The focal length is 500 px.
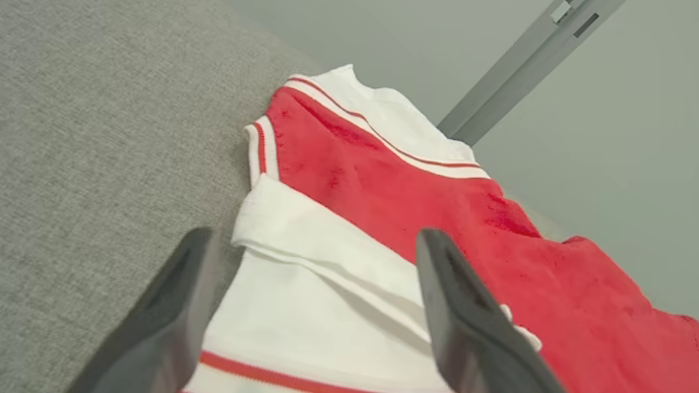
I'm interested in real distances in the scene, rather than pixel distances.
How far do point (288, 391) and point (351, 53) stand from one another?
1.897ft

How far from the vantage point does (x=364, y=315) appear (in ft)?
0.607

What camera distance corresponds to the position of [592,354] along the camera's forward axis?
0.283 metres

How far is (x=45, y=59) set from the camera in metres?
0.186

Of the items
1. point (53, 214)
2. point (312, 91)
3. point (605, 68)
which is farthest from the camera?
point (605, 68)

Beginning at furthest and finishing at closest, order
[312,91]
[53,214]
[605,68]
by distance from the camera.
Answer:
[605,68]
[312,91]
[53,214]

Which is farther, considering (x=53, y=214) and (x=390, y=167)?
(x=390, y=167)

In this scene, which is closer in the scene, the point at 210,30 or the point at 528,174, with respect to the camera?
the point at 210,30

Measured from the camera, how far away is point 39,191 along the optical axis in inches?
5.76

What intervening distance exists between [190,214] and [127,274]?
0.121 feet

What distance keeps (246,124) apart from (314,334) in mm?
114

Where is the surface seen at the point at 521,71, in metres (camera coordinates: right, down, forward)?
(0.225, -0.164, 0.682)

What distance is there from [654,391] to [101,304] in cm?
30.0

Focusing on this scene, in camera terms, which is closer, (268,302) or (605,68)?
(268,302)

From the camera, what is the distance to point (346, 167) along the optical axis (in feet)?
0.773

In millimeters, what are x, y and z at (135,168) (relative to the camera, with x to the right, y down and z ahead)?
(-78, -11, 176)

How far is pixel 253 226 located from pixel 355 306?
48 millimetres

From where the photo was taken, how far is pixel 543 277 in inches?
12.08

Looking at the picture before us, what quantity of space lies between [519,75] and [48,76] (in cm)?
61.9

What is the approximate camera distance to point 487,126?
0.721 m

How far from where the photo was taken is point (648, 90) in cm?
65.3

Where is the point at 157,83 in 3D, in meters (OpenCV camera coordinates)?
(-0.086, -0.051, 0.218)

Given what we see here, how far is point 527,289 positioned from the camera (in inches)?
11.43
